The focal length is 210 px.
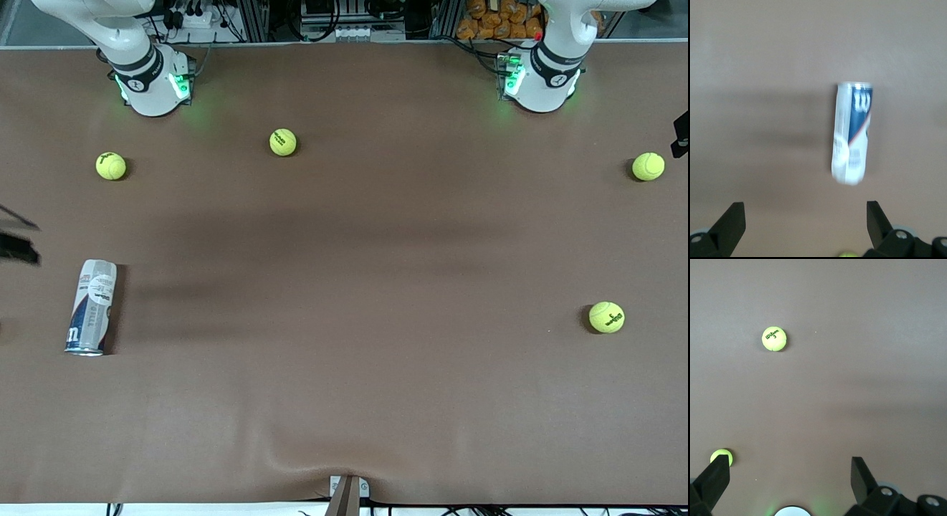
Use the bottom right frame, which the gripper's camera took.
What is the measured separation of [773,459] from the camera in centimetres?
68.4

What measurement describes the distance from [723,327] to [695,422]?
0.321 meters

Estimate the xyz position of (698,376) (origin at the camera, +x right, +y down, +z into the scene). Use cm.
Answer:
(-37.7, -3.5, 62.5)

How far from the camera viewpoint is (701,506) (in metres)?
0.081

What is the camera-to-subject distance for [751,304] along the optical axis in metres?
0.599

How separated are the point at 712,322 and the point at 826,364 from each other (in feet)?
1.200

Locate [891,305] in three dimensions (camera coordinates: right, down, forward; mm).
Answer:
(212, -240, 622)

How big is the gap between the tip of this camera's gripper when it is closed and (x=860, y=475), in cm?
5.9

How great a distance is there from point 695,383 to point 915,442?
0.736 m

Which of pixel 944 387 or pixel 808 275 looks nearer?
pixel 808 275

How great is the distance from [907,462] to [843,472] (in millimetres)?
216

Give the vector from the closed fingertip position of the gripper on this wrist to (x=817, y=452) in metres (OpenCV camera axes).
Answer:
(0.017, 0.154, 0.525)

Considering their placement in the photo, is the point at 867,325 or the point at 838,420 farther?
the point at 838,420

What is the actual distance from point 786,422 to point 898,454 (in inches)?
15.09

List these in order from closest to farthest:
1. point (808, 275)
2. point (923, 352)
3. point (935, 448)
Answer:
point (808, 275) → point (923, 352) → point (935, 448)

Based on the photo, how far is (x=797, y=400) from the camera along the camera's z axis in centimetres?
65.5

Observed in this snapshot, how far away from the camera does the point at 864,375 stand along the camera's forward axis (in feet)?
2.141

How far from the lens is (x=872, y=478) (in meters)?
0.123

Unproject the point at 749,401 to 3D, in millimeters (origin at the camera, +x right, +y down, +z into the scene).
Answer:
(-221, 45, 647)

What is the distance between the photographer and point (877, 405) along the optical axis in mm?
671

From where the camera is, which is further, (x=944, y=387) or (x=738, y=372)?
(x=944, y=387)

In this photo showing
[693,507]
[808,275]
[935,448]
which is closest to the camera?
[693,507]

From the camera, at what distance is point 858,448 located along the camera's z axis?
2.271 ft

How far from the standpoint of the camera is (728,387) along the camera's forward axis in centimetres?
63.6

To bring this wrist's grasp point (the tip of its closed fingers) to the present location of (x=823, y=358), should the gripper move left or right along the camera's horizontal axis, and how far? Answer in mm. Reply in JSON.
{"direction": "right", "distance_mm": 37}

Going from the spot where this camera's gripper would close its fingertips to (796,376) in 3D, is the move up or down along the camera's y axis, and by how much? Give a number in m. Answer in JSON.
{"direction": "up", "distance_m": 0.100}

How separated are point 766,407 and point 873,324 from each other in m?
0.415
